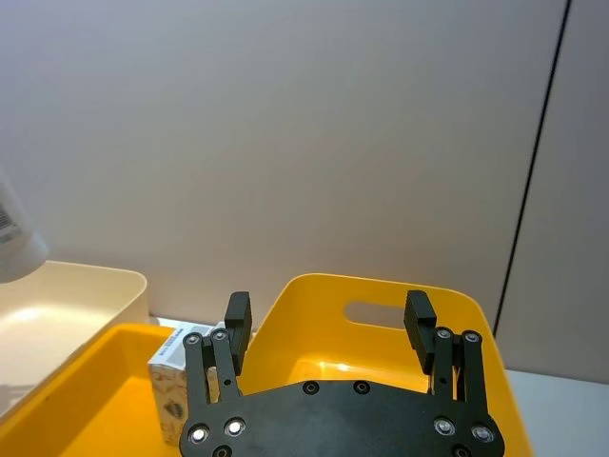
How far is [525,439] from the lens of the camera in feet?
0.781

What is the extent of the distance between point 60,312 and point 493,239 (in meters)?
0.599

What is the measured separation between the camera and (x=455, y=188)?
1.293 ft

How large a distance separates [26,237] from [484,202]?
0.428 m

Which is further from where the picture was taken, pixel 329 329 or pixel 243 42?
pixel 329 329

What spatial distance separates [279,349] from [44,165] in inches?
16.21

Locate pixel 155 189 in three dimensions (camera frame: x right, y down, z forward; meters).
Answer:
(-0.194, -0.050, 0.480)

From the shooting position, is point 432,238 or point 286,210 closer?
point 432,238

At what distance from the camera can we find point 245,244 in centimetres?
47.9

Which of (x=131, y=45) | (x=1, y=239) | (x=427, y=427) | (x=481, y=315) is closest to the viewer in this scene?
(x=427, y=427)

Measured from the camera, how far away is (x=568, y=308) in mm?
413

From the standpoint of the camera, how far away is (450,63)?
0.353m

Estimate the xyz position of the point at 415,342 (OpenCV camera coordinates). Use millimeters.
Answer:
(45, 47, 155)

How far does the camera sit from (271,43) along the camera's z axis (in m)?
0.383

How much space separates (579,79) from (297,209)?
0.989ft

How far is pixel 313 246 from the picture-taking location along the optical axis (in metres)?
0.457

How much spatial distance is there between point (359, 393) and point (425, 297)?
6.3 centimetres

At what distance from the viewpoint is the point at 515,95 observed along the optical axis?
1.148ft

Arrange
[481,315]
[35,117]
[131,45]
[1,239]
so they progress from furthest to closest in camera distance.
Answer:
[35,117] > [131,45] > [481,315] > [1,239]

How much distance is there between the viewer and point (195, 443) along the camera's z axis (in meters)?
0.106

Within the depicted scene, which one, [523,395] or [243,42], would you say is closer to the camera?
[243,42]

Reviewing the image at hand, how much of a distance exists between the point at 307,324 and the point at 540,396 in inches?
10.86

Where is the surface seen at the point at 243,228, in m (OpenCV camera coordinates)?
(-0.079, -0.001, 0.471)
